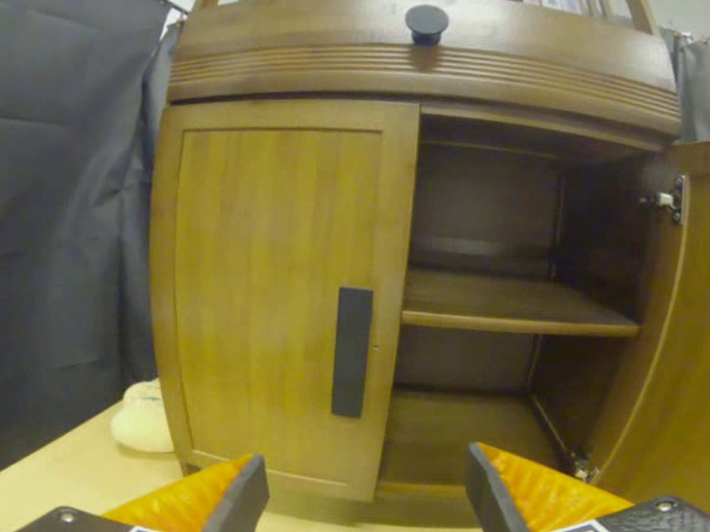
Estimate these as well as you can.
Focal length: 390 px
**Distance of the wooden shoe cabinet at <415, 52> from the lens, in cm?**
31.9 centimetres

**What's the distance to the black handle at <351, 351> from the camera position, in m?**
0.355 metres

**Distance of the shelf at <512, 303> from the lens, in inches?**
17.0 inches

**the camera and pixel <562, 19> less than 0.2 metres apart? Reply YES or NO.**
NO

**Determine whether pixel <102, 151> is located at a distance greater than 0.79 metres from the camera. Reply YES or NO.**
YES

